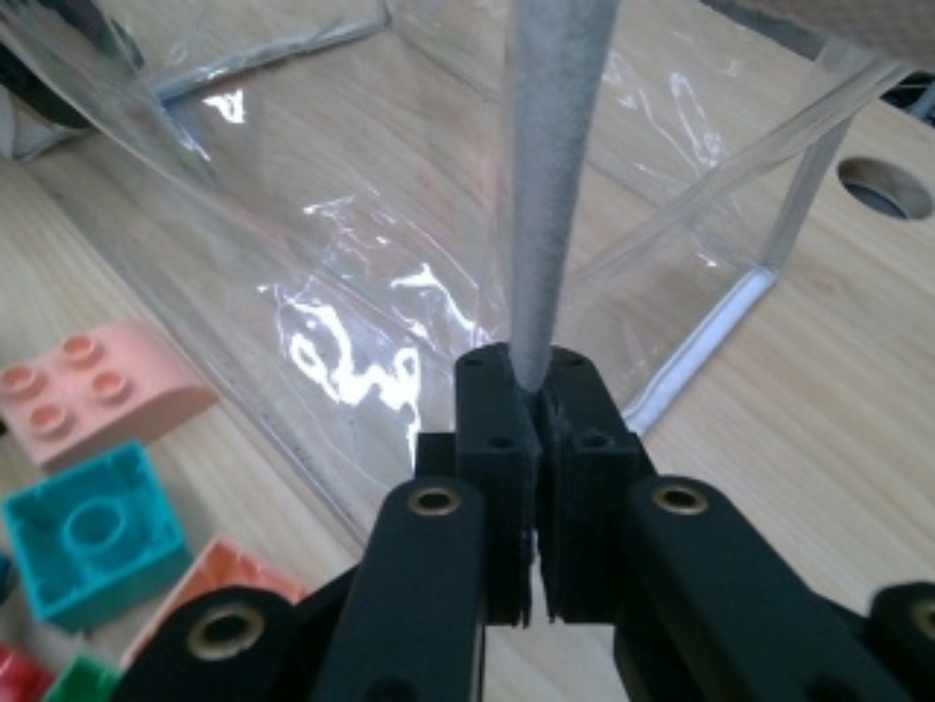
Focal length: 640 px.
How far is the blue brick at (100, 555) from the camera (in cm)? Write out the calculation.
True span ≈ 3.5 cm
Edge pixels: (61, 472), (124, 607)
Span in pixels = √((124 − 61)² + (607 − 472)²) = 149 px
Depth = focal length × true span / span in pixels = 640 × 3.5 / 149 = 15.0 cm
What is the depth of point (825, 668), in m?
0.05
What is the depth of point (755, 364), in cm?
23.4
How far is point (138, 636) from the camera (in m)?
0.15
